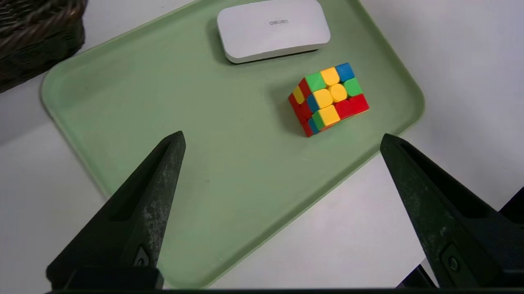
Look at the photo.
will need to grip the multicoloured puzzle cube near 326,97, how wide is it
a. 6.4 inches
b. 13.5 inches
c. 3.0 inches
c.
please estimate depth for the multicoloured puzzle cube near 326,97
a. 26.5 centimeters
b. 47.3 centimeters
a.
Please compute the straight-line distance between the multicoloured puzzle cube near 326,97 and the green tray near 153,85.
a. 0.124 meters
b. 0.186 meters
b.
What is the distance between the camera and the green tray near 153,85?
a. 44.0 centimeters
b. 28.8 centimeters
b.
